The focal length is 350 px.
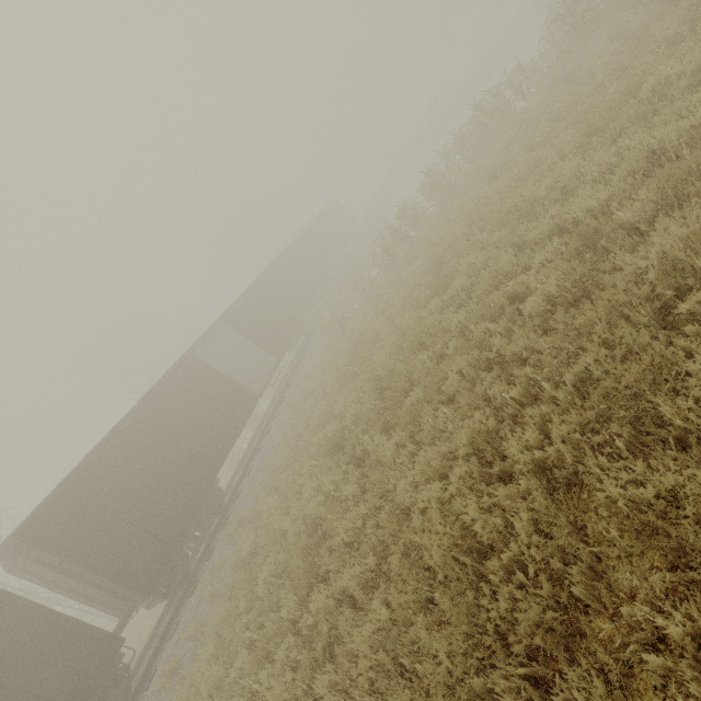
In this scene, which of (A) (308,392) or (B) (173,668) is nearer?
(B) (173,668)

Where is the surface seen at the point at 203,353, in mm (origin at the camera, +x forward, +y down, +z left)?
(19453, 152, 8176)

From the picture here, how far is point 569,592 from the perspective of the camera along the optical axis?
3119 mm

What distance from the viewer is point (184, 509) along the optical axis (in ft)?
36.8

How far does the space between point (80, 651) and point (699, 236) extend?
1354cm

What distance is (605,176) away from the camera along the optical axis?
6.18m

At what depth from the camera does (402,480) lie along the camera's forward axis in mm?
5270

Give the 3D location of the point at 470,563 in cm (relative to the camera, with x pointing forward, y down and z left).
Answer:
(369, 224, -126)

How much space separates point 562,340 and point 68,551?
1219 cm

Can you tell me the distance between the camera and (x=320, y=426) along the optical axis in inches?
426

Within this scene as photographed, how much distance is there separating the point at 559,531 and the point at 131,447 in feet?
40.5

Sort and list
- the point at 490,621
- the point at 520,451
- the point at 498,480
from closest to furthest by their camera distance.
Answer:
the point at 490,621 < the point at 520,451 < the point at 498,480

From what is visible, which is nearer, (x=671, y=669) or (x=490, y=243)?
(x=671, y=669)

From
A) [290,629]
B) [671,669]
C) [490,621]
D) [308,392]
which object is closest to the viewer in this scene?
[671,669]

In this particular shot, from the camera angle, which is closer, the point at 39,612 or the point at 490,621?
the point at 490,621

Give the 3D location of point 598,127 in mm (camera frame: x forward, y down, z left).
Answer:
(6746, -4290, -4775)

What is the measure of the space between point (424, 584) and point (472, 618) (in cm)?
87

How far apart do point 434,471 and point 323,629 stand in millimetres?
2677

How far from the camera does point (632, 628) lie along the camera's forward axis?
2.64 m

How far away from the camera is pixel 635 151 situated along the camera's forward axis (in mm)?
5469

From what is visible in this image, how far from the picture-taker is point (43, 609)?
8.17m

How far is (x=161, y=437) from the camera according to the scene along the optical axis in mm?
12141
